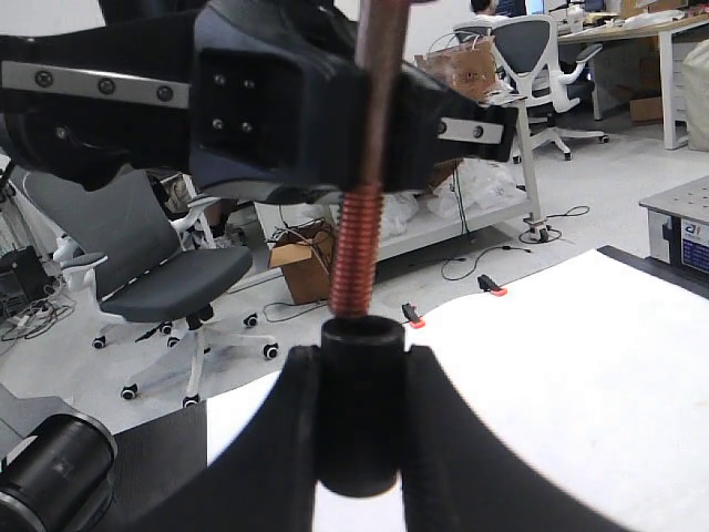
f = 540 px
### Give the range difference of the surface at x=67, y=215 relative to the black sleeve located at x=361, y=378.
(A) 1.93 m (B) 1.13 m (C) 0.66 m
(A)

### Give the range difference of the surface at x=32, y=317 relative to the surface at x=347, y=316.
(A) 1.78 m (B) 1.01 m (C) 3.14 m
(C)

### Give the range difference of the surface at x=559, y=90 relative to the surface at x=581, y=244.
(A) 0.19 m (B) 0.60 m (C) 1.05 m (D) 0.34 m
(C)

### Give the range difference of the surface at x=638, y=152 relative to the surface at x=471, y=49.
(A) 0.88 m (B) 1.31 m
(A)

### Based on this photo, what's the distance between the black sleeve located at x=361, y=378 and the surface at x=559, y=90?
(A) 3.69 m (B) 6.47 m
(A)

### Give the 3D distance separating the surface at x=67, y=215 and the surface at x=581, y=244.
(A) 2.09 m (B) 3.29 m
(A)

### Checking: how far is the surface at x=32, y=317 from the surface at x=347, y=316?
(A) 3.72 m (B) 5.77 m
(A)

